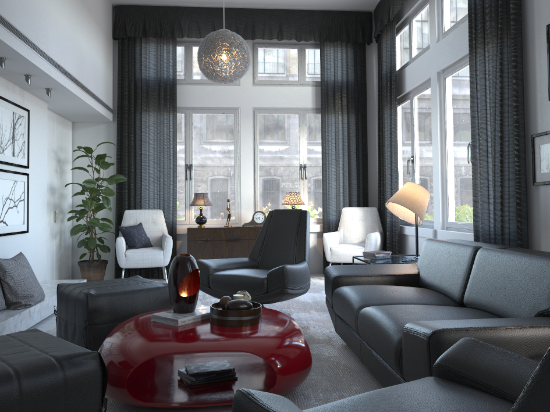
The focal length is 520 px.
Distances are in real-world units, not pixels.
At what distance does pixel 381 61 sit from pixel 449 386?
5.30 m

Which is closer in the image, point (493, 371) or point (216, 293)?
point (493, 371)

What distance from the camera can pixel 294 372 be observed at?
2152 millimetres

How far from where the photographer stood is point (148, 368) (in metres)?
2.68

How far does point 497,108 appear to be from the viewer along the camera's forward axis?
3.51 metres

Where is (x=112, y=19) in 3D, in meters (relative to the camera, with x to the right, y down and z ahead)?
(-1.97, -2.27, 6.19)

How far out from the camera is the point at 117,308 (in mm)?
2985

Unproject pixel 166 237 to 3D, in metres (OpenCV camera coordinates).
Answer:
(-1.17, 0.34, 5.58)

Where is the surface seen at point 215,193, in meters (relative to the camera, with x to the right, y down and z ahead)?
(-0.74, -0.15, 6.40)

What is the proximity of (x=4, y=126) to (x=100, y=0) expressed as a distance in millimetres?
2269

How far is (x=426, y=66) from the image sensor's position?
16.5 ft

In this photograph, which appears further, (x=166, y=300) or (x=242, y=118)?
(x=242, y=118)

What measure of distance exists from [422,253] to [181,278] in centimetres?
166

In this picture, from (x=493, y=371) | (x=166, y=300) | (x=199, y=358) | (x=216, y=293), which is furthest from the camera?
(x=216, y=293)

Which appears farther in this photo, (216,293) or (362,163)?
(362,163)

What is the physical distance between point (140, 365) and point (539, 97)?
2.85 meters

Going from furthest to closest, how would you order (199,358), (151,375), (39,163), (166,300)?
1. (39,163)
2. (166,300)
3. (199,358)
4. (151,375)

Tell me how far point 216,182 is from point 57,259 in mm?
1995

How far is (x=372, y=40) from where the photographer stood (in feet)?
21.5

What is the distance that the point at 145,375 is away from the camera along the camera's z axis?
8.45 feet

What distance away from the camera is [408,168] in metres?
5.77

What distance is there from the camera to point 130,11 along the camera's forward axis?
20.1 ft

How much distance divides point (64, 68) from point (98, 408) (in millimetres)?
3434
